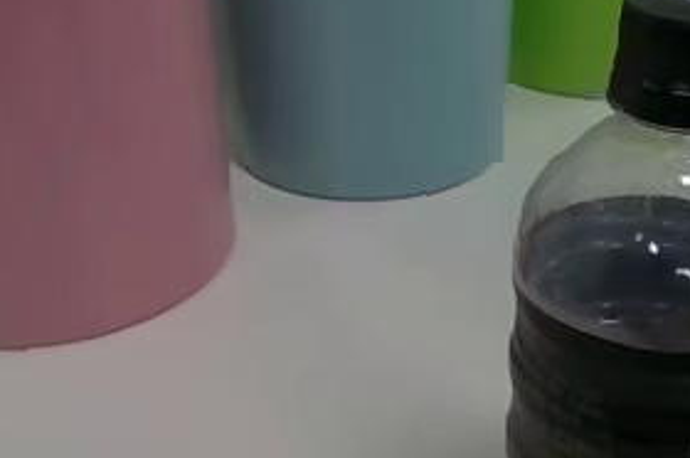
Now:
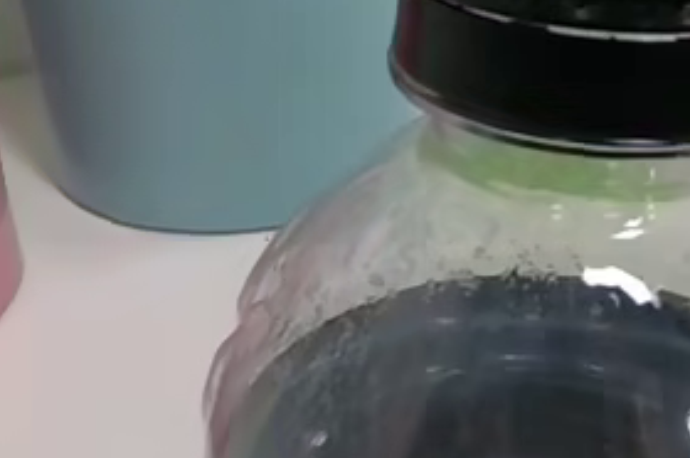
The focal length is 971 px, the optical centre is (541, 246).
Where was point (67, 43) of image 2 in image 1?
[267, 63]
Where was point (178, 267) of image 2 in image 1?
[344, 225]
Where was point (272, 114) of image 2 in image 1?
[411, 113]
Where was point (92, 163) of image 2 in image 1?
[277, 150]
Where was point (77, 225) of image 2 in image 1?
[264, 195]
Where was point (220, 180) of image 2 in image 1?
[372, 162]
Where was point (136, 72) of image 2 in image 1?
[317, 84]
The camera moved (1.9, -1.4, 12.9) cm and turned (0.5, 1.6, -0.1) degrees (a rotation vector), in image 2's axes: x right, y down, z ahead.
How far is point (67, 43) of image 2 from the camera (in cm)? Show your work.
In image 1: (267, 63)
Lens distortion: small
Without the rotation = (267, 63) rotated by (-0.5, -1.6, 0.1) degrees = (238, 70)
Shift in x = 238 - 67 = 171 px
Pixels from centre = 238 - 541 = -303 px
Depth = (focal length * move right - pixels from centre * move ahead) / shift = (971 * 1.9 - (-303) * 12.9) / 171 = (1844.9 - (-3908.7)) / 171 = 5753.6 / 171 = 33.6 cm
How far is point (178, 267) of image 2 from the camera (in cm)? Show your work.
In image 1: (344, 225)
Lens distortion: small
Without the rotation = (344, 225) rotated by (-0.5, -1.6, 0.1) degrees = (316, 233)
Shift in x = 316 - 178 = 138 px
Pixels from centre = 316 - 541 = -225 px
Depth = (focal length * move right - pixels from centre * move ahead) / shift = (971 * 1.9 - (-225) * 12.9) / 138 = (1844.9 - (-2902.5)) / 138 = 4747.4 / 138 = 34.4 cm
